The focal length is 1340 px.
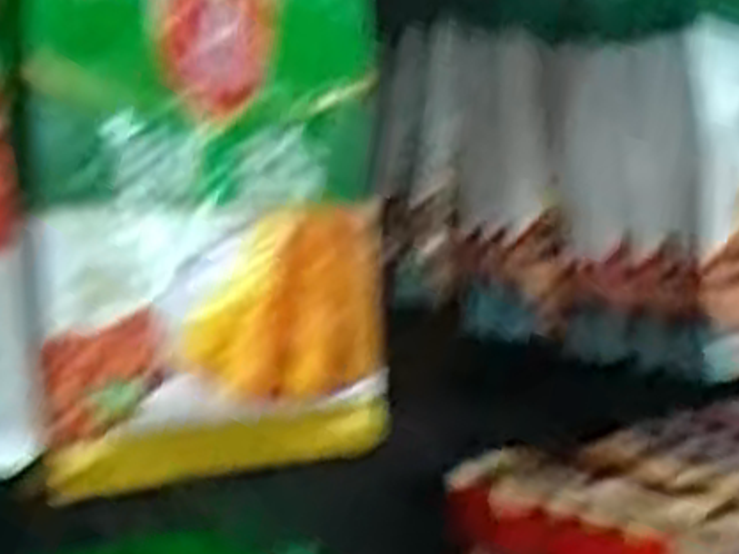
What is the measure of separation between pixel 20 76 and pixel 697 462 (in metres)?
0.55

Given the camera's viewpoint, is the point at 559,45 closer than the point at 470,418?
Yes

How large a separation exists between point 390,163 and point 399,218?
0.04 metres

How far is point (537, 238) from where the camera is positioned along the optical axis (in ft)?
2.15

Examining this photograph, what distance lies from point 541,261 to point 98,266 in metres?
0.31

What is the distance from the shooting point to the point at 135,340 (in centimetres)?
39.7

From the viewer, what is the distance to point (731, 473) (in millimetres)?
789

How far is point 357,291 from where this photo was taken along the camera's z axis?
1.513 ft

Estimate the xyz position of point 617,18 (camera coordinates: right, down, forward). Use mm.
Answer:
(108, -113, 603)

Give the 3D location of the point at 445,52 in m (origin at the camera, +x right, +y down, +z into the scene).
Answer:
(0.038, -0.113, 0.689)

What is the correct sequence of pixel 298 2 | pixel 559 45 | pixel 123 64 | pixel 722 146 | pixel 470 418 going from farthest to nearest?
1. pixel 470 418
2. pixel 559 45
3. pixel 722 146
4. pixel 298 2
5. pixel 123 64

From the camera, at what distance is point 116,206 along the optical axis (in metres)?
0.39

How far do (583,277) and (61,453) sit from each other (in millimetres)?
317

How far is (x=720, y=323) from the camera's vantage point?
572 mm

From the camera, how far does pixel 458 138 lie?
68.7 centimetres

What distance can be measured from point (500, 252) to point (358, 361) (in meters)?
0.21

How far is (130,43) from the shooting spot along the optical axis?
396 millimetres

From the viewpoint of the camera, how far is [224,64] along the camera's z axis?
16.49 inches

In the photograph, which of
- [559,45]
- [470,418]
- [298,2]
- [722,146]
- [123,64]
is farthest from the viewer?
[470,418]

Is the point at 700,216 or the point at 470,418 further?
the point at 470,418

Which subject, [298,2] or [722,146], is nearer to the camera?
[298,2]

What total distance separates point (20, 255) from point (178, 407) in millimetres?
67

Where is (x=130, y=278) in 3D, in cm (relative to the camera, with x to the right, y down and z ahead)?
(-7.1, 0.0, 39.5)
